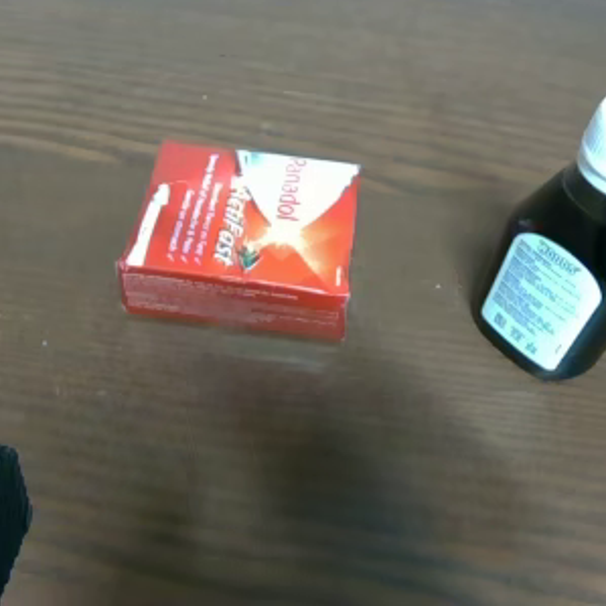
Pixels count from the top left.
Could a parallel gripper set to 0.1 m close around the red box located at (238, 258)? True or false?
True.
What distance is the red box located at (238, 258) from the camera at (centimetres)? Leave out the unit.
24.3
